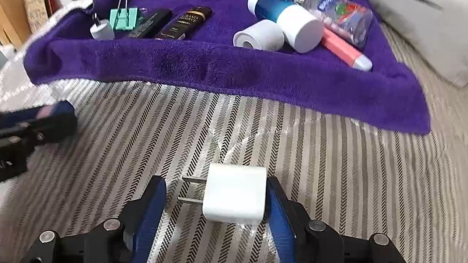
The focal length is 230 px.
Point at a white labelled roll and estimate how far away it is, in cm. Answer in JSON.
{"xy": [265, 36], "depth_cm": 15.8}
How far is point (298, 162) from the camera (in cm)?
13.0
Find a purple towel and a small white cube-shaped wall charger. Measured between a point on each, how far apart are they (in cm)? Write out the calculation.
Purple towel: pixel (386, 98), depth ≈ 11.9 cm
Small white cube-shaped wall charger: pixel (234, 189), depth ≈ 10.0 cm
Difference in the image plane ≈ 11.6 cm
Depth difference = 11.9 − 10.0 = 1.9 cm
Distance = √(difference in the image plane² + depth difference²) = √(11.6² + 1.9²) = 11.8 cm
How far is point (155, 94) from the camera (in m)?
0.172
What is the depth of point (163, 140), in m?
0.148
